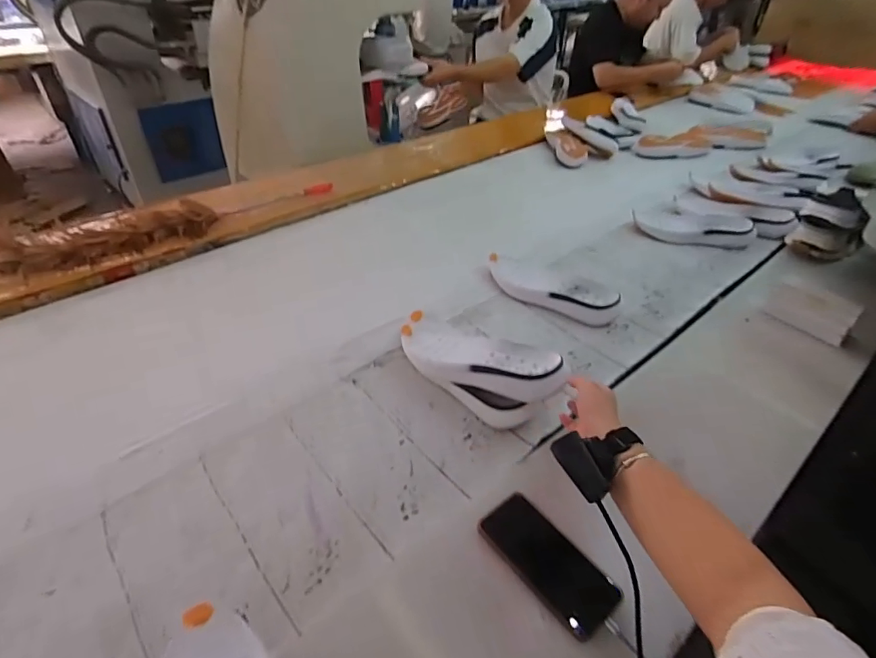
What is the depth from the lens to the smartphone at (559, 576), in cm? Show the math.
Edges: (492, 509), (605, 621)
Actual span across the view ≈ 17.7 cm
Apparent span = √((605 − 492)² + (621 − 509)²) = 159 px
Focal length ≈ 490 px
Depth = focal length × actual span / apparent span = 490 × 17.7 / 159 = 54.5 cm
